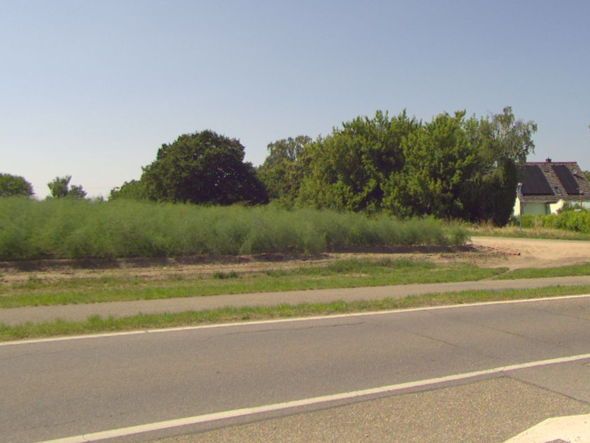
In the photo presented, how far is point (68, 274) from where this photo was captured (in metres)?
15.3

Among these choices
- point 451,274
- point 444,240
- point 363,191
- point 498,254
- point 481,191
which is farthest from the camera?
point 363,191

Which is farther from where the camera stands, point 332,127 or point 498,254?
point 332,127

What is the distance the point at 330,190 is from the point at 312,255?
45435 mm

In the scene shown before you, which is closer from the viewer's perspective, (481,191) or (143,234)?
(143,234)

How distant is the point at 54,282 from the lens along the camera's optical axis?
14721 mm

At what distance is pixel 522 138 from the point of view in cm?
5846

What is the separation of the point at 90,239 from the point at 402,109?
55750 mm

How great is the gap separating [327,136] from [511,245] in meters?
40.1

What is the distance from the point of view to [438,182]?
58944 millimetres

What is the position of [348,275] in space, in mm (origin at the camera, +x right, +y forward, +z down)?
(1515, 16697, 1475)

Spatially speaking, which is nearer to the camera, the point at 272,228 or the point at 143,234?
the point at 143,234

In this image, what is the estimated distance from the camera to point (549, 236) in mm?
35368

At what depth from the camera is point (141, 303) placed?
37.1 feet

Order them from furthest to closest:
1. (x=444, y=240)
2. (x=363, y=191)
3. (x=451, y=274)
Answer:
1. (x=363, y=191)
2. (x=444, y=240)
3. (x=451, y=274)

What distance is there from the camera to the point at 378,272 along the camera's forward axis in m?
18.0

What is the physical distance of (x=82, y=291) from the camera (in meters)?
13.5

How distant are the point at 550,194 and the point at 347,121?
30934 mm

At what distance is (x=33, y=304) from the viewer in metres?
11.2

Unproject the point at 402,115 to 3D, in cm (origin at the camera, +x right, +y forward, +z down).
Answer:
(1265, 6877, -1199)

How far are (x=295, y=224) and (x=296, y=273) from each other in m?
3.40

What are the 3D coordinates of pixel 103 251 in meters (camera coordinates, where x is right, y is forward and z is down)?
(-5.74, 17.77, 0.85)

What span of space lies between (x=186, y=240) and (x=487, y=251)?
13278 mm
